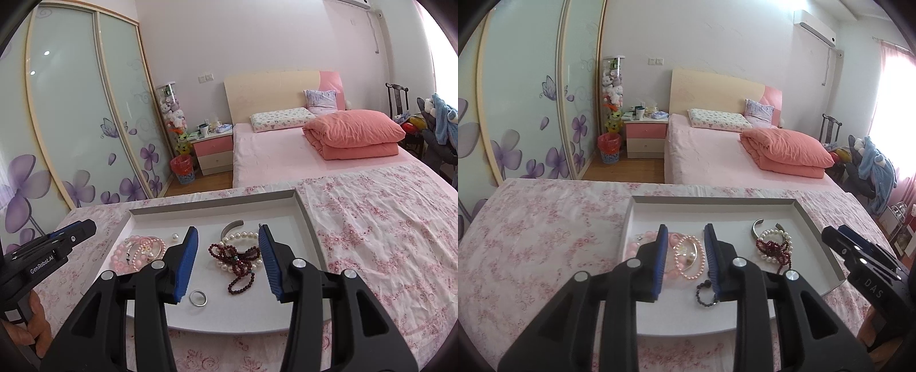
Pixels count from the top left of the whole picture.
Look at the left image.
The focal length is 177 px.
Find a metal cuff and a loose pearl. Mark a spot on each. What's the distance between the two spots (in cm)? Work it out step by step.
Metal cuff: at (231, 226), depth ≈ 27.0 cm
Loose pearl: at (174, 236), depth ≈ 27.1 cm
Difference across the image ≈ 9.5 cm
Depth difference = 27.1 - 27.0 = 0.1 cm
Distance = √(difference across the image² + depth difference²) = √(9.5² + 0.1²) = 9.5 cm
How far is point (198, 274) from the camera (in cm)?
21.2
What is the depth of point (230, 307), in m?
0.165
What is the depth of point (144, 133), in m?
1.672
